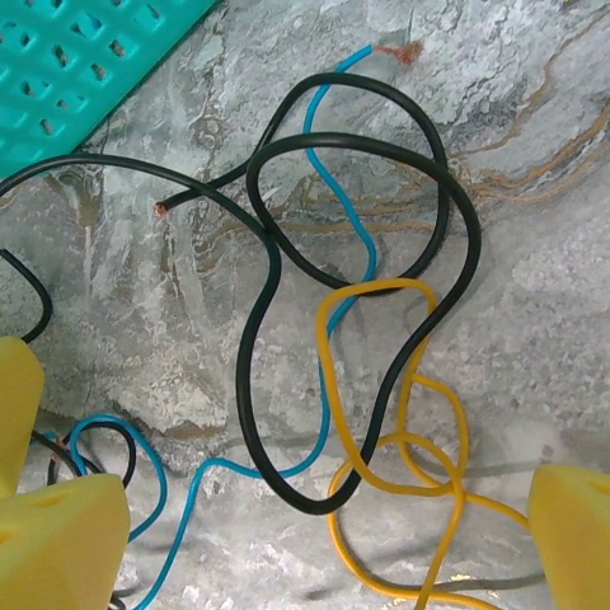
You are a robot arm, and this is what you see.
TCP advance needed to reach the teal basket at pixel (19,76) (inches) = 2.4
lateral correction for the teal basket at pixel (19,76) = left
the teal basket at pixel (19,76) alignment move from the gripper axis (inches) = left by 2.9, up by 2.8
